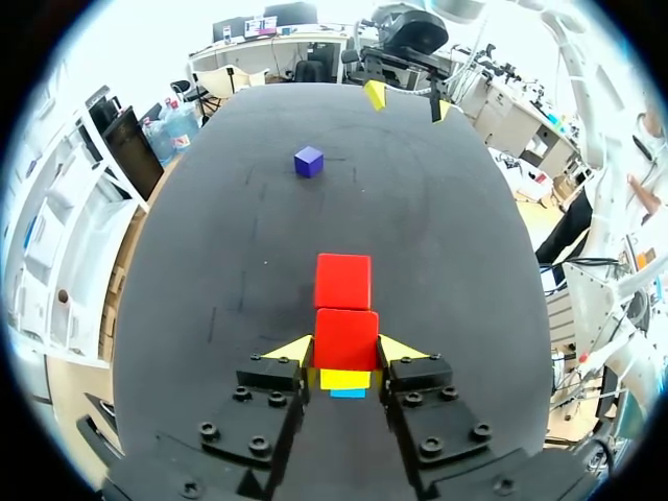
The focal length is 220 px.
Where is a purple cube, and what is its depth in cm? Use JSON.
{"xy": [308, 161], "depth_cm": 28.1}
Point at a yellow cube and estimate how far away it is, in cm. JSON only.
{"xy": [344, 378], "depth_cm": 11.1}
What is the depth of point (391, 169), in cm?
33.4
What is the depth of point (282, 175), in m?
0.31
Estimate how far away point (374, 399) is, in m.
0.19
